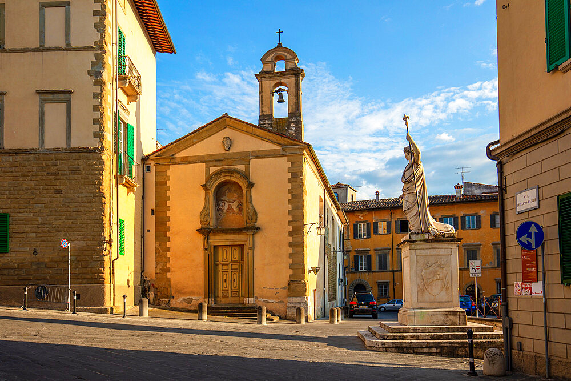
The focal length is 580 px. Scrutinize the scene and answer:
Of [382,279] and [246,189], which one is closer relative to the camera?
[246,189]

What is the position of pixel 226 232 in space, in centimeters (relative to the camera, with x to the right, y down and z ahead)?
(-250, 180, 2473)

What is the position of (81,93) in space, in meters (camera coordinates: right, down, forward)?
(-6.98, -3.33, 19.88)

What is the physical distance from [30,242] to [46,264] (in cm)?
95

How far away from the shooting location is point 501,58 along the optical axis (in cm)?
1124

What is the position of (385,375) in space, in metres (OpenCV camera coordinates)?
(1.63, 3.02, 9.48)

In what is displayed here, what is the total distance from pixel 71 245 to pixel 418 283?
11792mm

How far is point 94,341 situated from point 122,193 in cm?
1013

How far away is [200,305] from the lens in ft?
69.0

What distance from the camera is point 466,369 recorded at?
1060cm

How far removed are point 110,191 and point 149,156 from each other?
5.87 m

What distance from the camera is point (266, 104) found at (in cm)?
2856

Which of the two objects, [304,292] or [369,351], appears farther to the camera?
[304,292]

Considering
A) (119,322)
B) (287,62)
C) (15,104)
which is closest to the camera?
(119,322)

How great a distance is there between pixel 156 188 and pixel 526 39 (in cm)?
1860

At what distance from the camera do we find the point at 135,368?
9172 mm

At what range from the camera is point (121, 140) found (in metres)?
21.9

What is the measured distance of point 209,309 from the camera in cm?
2392

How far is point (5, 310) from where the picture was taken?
56.8ft

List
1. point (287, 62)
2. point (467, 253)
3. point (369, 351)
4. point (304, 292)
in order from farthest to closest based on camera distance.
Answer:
1. point (467, 253)
2. point (287, 62)
3. point (304, 292)
4. point (369, 351)

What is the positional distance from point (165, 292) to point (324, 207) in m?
12.3

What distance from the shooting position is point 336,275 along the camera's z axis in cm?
3981
